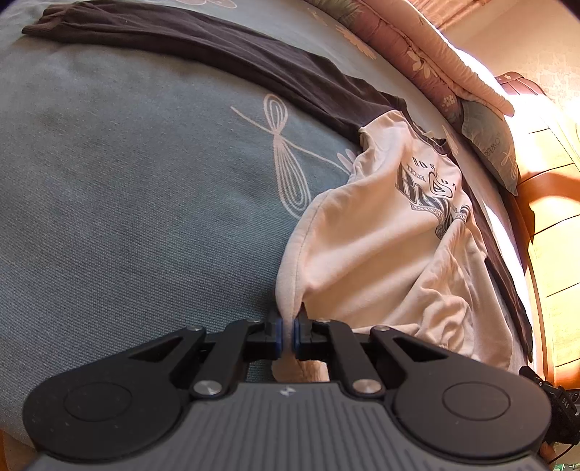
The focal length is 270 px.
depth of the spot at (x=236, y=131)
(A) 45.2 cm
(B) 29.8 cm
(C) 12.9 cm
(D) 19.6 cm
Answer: (D)
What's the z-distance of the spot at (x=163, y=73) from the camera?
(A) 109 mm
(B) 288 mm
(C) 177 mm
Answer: (C)
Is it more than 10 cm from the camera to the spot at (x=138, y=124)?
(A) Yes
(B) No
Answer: (A)
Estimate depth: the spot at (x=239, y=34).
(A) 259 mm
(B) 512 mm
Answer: (A)
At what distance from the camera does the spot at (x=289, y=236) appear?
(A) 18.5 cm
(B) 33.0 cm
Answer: (A)
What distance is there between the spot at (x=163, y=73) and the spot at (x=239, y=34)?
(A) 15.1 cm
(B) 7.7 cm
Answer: (A)
